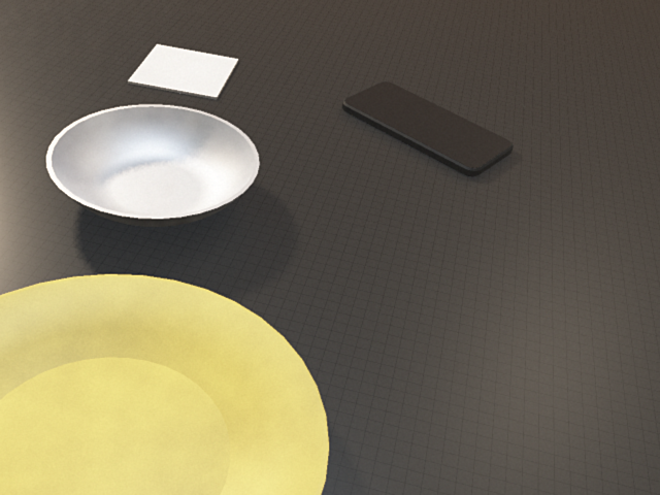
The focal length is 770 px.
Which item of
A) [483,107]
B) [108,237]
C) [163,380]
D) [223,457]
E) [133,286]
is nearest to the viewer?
[223,457]

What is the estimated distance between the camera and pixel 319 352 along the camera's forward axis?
45.5cm

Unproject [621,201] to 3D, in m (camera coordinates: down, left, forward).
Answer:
(-0.037, -0.237, 0.626)

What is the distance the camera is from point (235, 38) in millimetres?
773

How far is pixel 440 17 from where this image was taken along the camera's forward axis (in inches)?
34.86

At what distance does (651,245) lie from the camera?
0.58 meters

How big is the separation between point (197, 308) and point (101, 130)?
0.20 metres

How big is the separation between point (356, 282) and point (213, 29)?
0.39 metres

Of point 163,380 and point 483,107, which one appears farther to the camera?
point 483,107

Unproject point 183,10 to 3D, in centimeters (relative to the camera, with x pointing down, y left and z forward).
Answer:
(-24.9, 15.4, 81.0)

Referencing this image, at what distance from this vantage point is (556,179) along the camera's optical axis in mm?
639

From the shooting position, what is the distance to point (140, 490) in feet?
1.20

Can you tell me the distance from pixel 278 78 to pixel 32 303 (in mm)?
364

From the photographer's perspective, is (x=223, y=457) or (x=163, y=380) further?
(x=163, y=380)

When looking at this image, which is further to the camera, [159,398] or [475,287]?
[475,287]

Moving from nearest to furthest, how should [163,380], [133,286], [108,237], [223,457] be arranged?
1. [223,457]
2. [163,380]
3. [133,286]
4. [108,237]

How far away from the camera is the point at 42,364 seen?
0.41 m

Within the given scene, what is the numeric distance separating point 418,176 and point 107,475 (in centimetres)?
34.6

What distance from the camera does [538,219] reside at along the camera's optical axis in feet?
1.94

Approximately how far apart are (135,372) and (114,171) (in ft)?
0.64

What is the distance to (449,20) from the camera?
0.88 metres

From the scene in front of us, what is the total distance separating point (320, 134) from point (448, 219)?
14.1 cm

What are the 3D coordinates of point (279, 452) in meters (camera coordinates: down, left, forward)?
(0.101, 0.025, 0.381)
